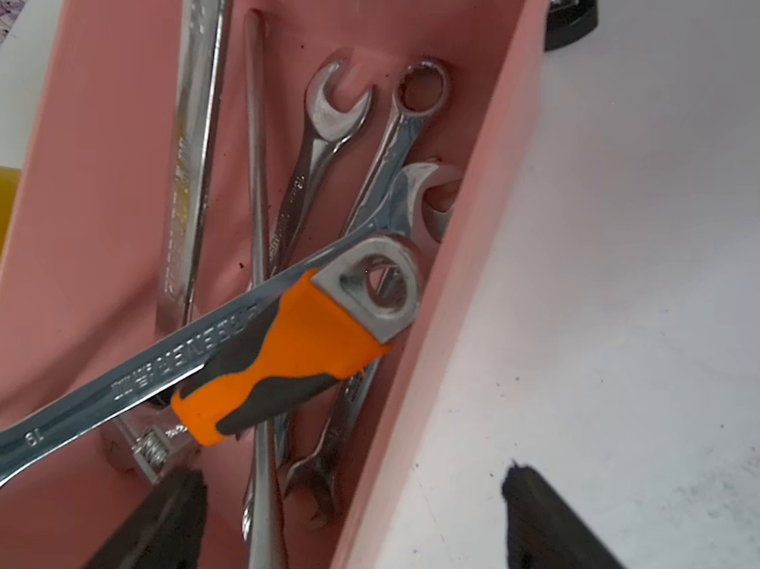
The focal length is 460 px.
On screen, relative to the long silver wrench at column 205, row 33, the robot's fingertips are lower.
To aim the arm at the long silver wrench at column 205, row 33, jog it 43 mm left and 75 mm up.
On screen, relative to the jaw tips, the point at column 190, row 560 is lower.
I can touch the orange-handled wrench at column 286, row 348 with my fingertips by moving 16 mm left, 3 mm up and 39 mm forward.
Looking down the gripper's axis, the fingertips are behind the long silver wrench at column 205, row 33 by 92 mm.
